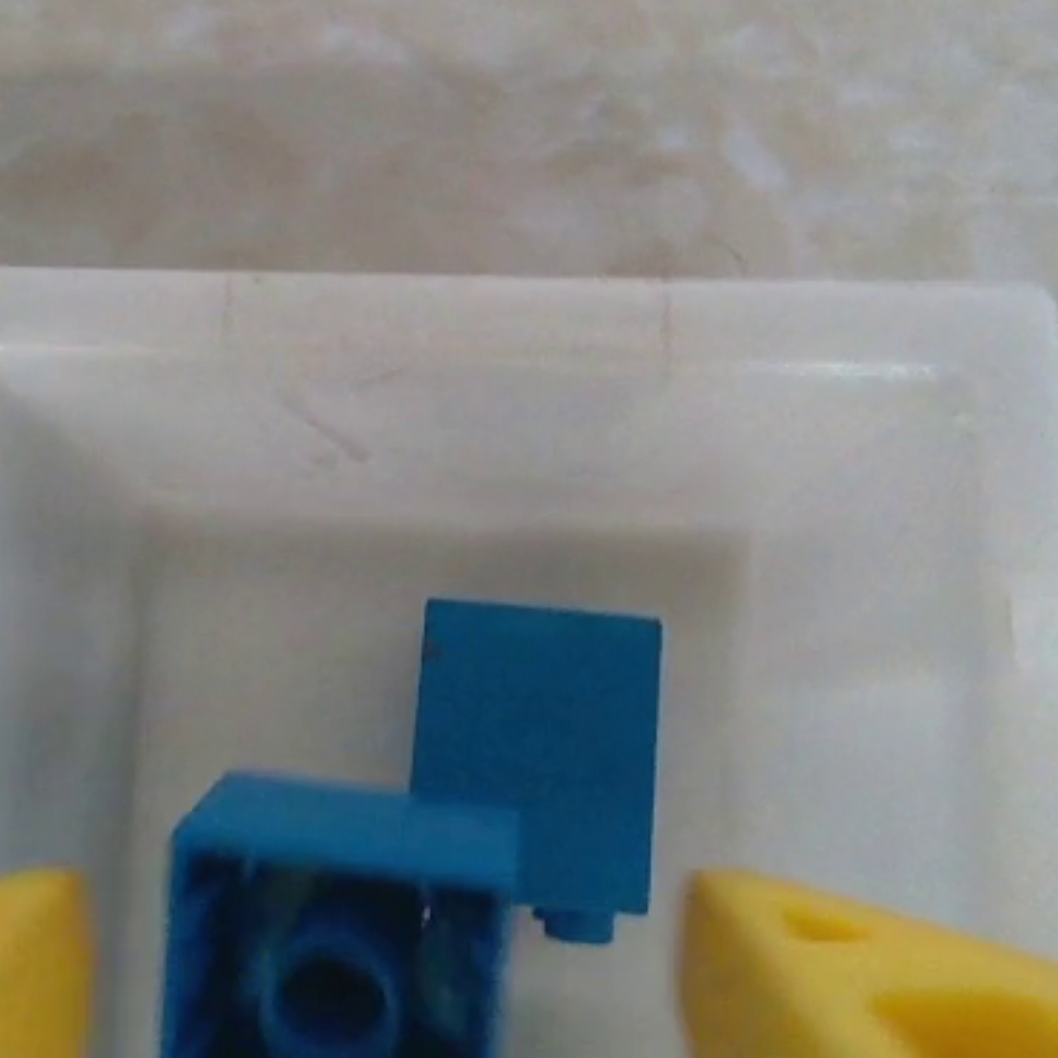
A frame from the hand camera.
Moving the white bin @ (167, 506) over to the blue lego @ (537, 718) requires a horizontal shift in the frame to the right.
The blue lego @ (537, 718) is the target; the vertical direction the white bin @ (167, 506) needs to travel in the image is down.
